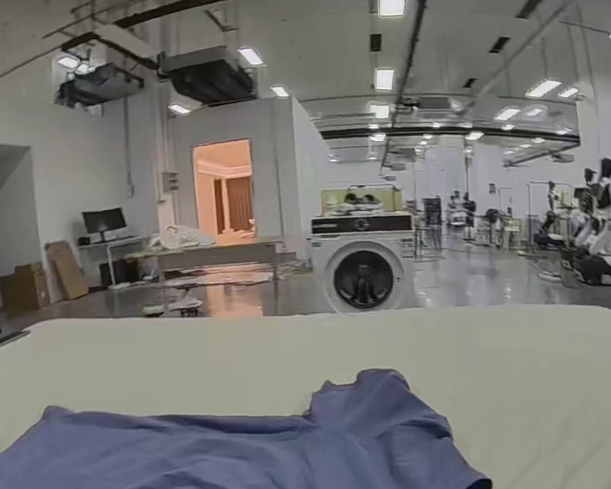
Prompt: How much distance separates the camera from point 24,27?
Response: 589.0 cm

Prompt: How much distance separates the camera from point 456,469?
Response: 36.9 cm

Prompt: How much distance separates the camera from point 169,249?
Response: 240.2 cm

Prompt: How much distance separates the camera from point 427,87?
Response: 856.1 cm

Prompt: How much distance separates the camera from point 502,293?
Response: 404.9 cm

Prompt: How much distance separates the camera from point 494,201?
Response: 786.1 cm

